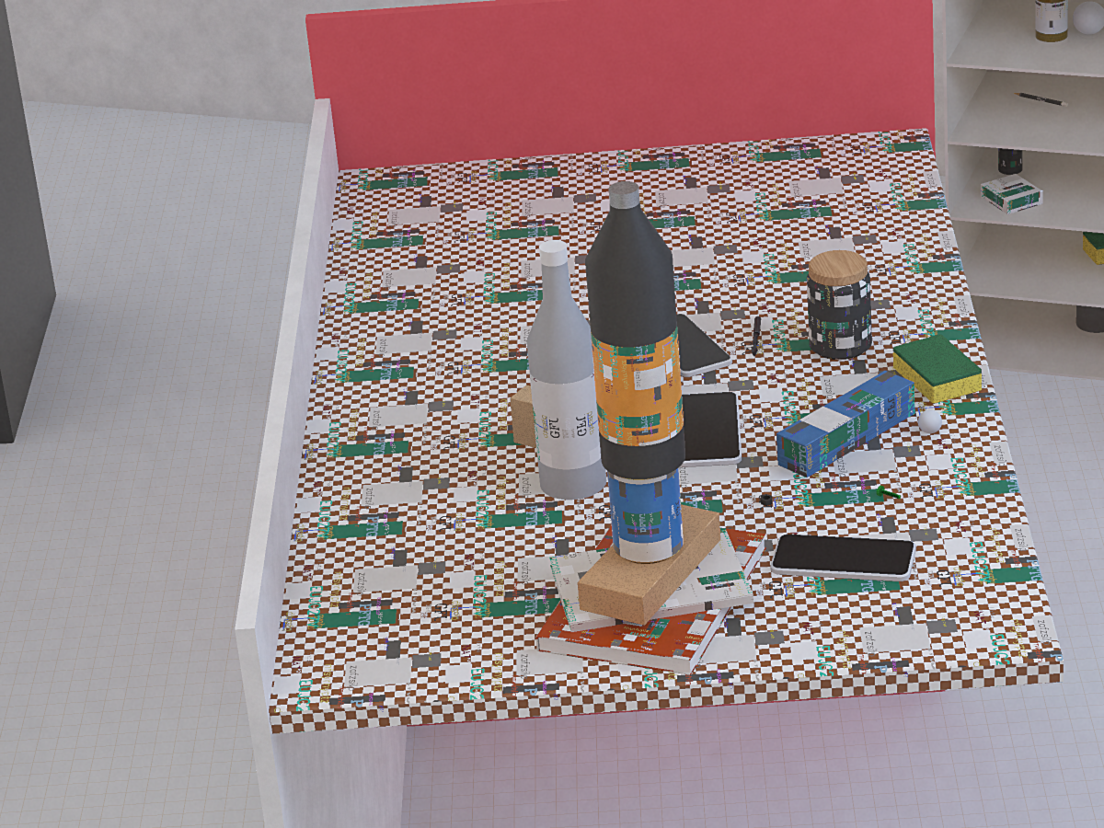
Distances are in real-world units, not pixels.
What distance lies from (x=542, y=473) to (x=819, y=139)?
3.161 feet

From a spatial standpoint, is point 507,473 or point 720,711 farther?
point 720,711

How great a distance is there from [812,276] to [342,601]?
732mm

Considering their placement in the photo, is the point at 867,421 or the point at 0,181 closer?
the point at 867,421

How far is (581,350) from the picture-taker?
3.453 metres

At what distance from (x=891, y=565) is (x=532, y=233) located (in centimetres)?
95.4

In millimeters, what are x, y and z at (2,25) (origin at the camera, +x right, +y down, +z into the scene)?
(-1018, -720, 5819)

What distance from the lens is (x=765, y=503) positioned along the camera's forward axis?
3494mm

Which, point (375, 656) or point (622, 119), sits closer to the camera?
point (375, 656)

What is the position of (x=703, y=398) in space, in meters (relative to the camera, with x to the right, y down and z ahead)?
(0.178, -0.018, 3.699)

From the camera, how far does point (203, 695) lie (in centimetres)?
492.7

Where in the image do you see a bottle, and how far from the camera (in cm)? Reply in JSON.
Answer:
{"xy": [563, 386], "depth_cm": 346.7}

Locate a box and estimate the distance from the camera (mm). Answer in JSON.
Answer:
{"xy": [648, 582], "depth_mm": 3259}

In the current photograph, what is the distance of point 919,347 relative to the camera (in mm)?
3722

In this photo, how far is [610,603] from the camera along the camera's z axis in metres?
3.262

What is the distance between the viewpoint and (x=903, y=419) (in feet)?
11.924

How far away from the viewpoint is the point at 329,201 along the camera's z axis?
13.768 ft

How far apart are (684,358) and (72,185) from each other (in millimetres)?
3084

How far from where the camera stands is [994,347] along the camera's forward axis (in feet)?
18.665
